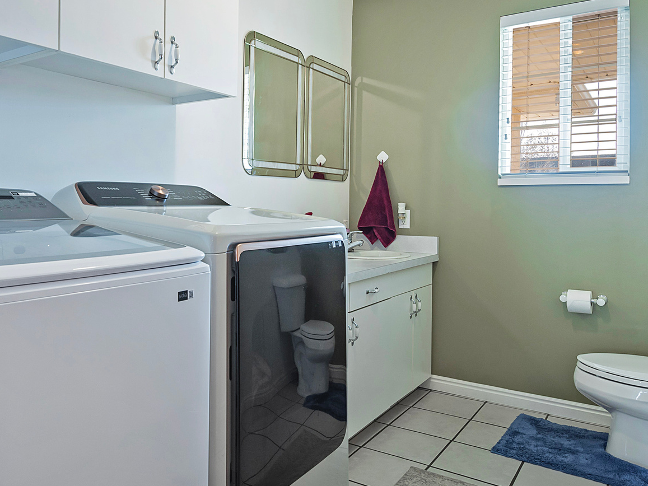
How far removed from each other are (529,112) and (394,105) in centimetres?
81

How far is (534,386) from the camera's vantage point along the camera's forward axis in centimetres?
323

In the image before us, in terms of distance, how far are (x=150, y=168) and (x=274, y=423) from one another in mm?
1193

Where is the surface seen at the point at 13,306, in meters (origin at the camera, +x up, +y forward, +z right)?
(-0.10, 0.86, -0.50)

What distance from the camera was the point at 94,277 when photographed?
100 centimetres

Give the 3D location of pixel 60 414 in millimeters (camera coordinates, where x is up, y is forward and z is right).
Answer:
(-293, 930, -455)

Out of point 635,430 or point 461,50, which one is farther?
point 461,50

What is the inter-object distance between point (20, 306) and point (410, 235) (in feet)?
9.38

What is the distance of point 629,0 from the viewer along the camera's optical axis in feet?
9.34

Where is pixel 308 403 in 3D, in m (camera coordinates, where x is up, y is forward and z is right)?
(-0.49, 1.71, -0.05)

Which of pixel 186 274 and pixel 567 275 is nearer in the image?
pixel 186 274

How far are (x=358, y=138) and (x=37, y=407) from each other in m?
3.04

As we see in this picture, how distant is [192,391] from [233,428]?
0.26 metres

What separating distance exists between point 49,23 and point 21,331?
0.97 m

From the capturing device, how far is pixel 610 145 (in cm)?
294

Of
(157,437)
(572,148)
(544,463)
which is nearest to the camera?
(157,437)

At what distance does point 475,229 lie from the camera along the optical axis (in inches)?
130

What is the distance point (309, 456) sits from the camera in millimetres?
1749

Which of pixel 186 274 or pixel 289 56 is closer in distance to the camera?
pixel 186 274

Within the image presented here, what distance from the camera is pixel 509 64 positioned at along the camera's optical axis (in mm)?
3177

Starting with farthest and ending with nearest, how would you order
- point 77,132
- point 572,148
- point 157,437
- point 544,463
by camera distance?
point 572,148
point 544,463
point 77,132
point 157,437

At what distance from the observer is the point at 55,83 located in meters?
1.81

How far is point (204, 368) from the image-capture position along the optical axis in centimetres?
126
